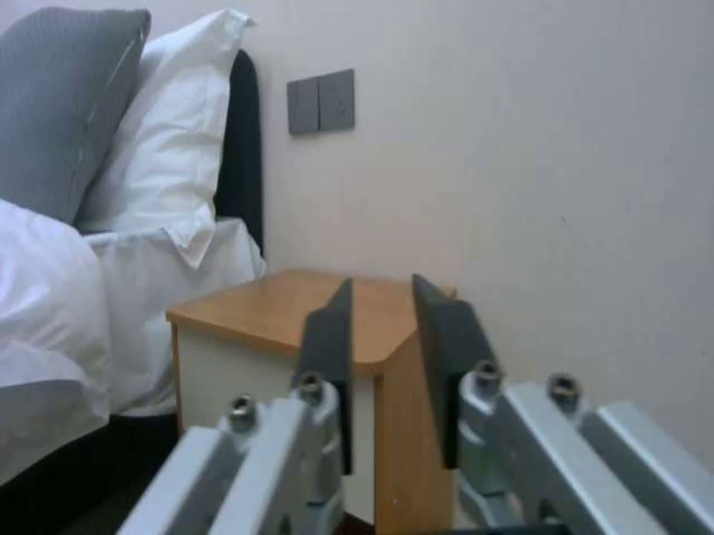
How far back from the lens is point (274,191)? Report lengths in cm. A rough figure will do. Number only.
89
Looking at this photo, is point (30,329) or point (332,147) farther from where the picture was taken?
point (332,147)
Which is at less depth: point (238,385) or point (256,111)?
point (238,385)
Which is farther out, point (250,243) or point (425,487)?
point (250,243)
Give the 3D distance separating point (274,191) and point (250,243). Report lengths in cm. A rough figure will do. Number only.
11
